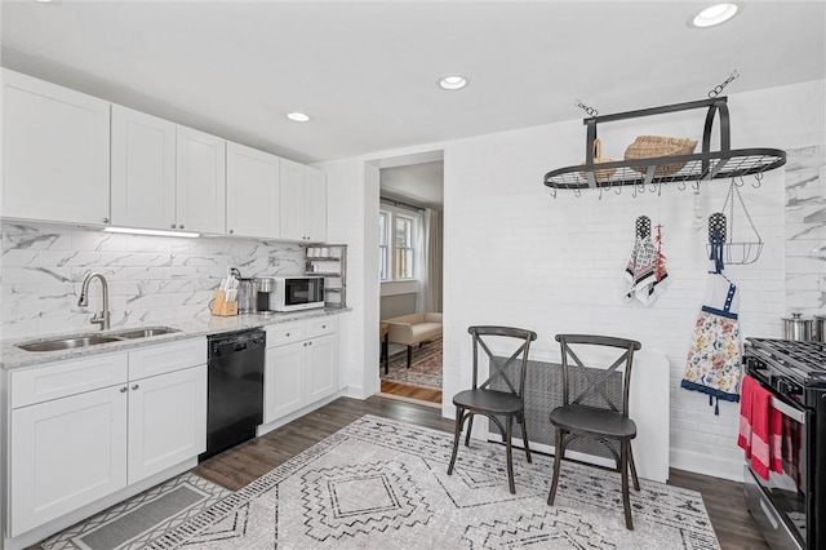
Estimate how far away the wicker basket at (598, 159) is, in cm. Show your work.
Opposite edges: (599, 138), (582, 178)
True size ≈ 28.4 cm
Size in the image = √((599 - 582)² + (178 - 138)²) = 43 px
Focal length ≈ 390 px
Depth = focal length × true size / size in the image = 390 × 28.4 / 43 = 257.6 cm
